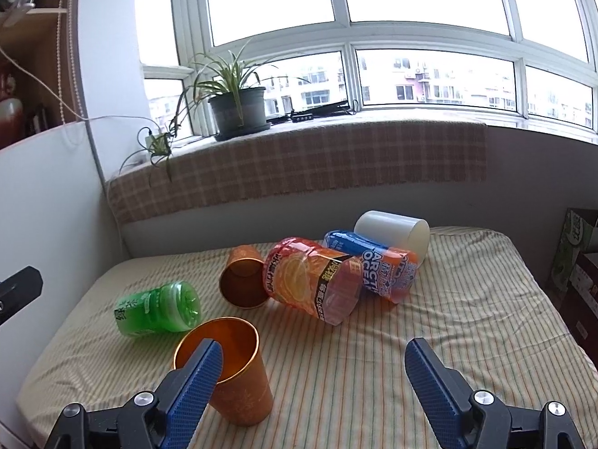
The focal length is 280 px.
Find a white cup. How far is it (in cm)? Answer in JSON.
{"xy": [391, 229], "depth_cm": 35.8}
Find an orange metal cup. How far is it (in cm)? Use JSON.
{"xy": [242, 397], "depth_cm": 19.4}
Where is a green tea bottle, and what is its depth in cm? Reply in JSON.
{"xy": [169, 308], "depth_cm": 30.3}
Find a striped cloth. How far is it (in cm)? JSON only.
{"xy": [345, 445], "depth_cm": 19.5}
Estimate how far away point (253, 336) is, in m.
0.217
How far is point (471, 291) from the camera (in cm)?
32.3
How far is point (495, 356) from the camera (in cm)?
23.2
